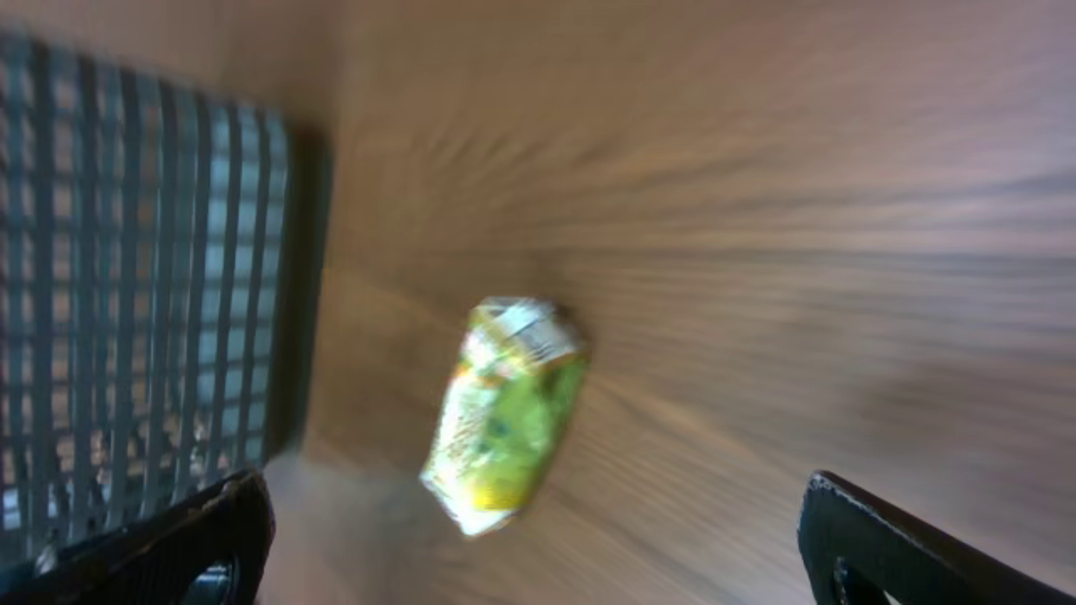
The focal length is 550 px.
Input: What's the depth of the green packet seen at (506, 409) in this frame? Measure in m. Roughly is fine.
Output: 0.29 metres.
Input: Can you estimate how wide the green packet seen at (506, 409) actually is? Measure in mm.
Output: 68 millimetres
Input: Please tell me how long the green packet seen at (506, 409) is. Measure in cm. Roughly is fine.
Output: Maybe 14 centimetres.
